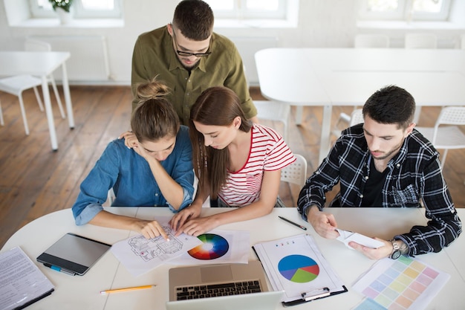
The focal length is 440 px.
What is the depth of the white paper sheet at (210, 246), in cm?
159.0
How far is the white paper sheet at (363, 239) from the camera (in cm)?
153.7
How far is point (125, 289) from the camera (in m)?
1.409
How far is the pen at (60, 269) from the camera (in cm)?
149.1
